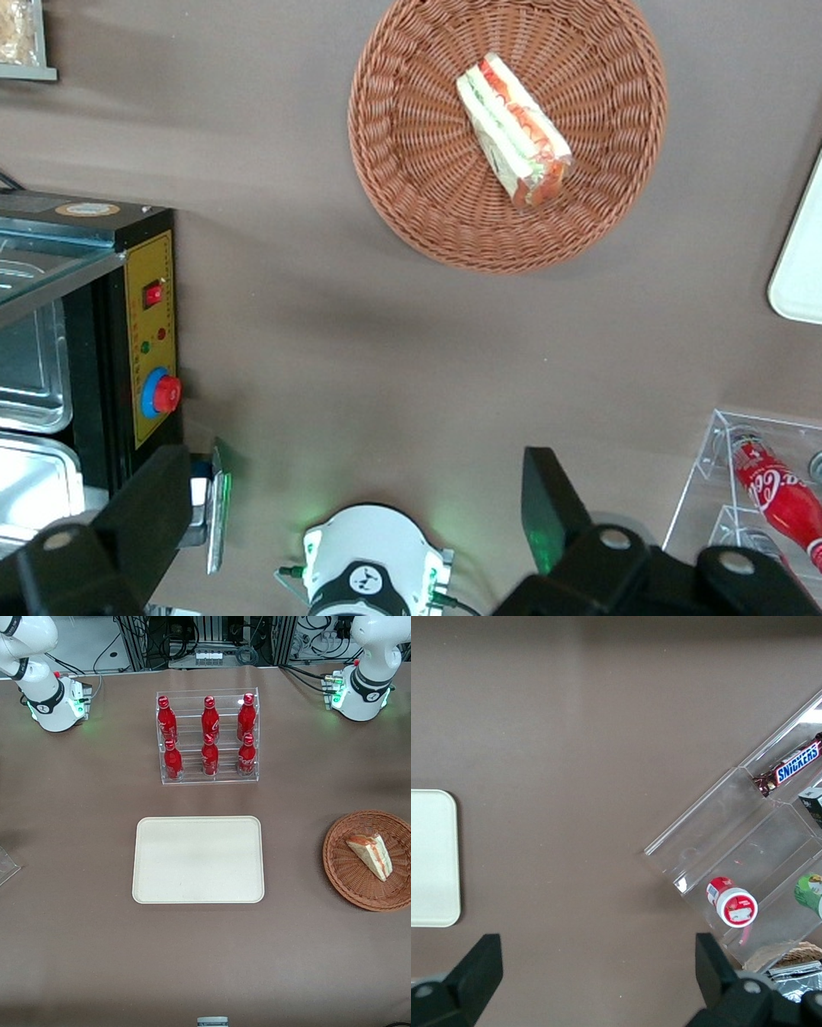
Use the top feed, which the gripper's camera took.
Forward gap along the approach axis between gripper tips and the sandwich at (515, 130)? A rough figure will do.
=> around 13 inches
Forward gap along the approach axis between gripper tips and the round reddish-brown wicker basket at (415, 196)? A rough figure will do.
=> around 17 inches
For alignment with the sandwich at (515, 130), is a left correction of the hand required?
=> nope
